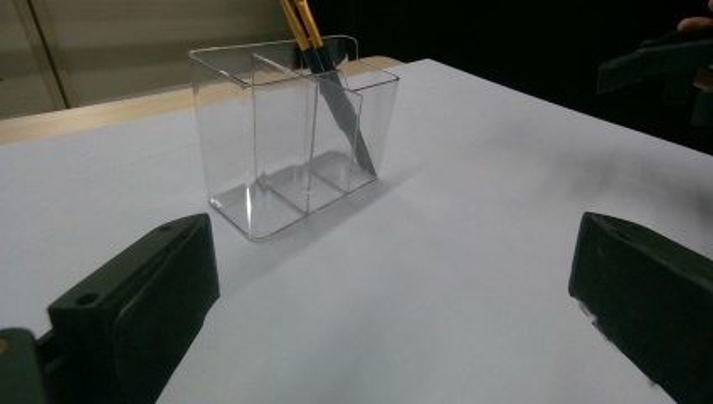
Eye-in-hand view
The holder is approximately 0.13m in width.
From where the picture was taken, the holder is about 0.20m away.
